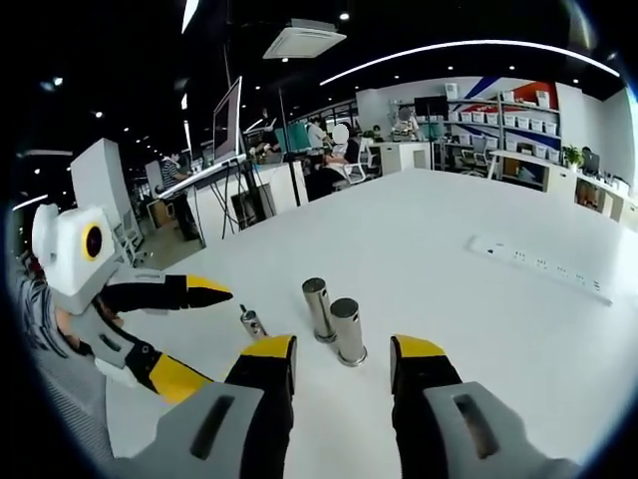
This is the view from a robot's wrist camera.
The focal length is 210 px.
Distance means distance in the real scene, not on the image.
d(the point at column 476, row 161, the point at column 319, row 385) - 475.2 cm
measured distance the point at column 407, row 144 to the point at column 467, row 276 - 335.9 cm
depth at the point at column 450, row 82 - 339.6 cm
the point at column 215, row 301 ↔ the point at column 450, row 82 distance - 595.1 cm
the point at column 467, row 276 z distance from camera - 22.7 cm
